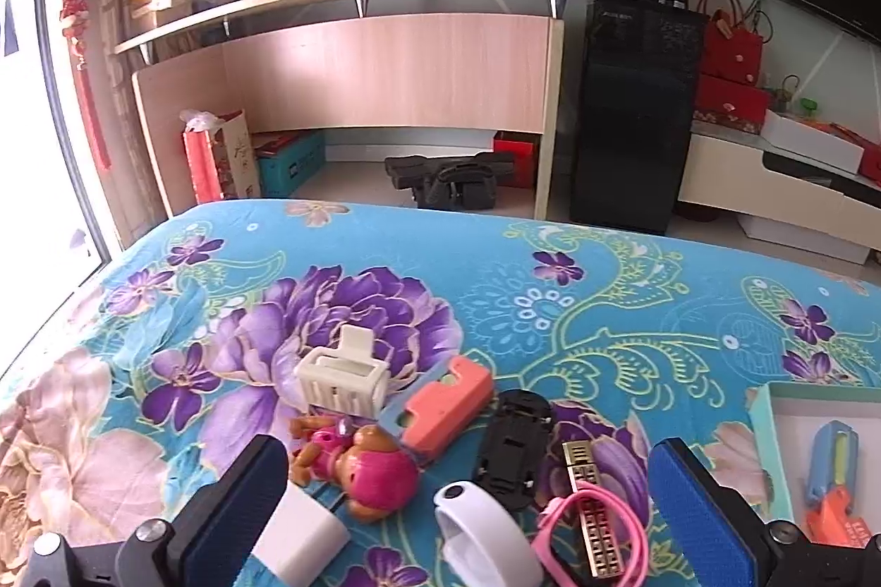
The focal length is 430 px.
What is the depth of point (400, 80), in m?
1.27
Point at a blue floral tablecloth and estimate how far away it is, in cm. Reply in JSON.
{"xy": [597, 307], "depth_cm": 32.3}
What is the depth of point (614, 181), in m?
1.20
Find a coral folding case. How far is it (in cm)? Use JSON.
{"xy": [446, 409], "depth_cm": 23.5}
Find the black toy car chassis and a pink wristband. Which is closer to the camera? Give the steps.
Black toy car chassis: at (512, 442), depth ≈ 21.7 cm
Pink wristband: at (591, 547), depth ≈ 17.5 cm
Comparison: 17.5 < 21.7
Closer: pink wristband
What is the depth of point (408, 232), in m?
0.41
